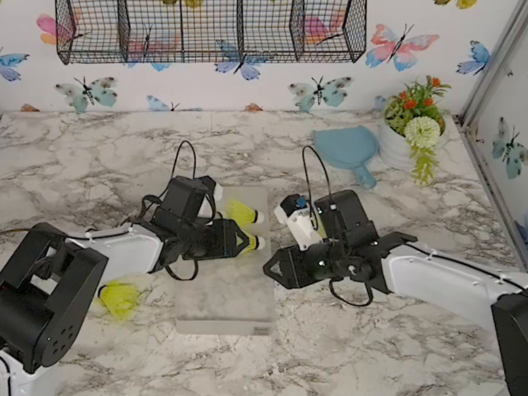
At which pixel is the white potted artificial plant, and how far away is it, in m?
(415, 120), 1.021 m
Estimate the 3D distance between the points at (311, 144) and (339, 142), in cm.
6.6
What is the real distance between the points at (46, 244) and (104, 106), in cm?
74.0
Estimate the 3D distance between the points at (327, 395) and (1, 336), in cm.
55.4
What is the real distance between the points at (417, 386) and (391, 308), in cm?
13.7
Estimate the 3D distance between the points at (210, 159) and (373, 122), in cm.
41.0
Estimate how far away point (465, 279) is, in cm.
55.3
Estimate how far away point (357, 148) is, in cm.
116.8
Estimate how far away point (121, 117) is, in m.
1.25
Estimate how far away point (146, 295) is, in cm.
94.9
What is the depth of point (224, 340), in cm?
89.8
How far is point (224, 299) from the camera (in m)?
0.95
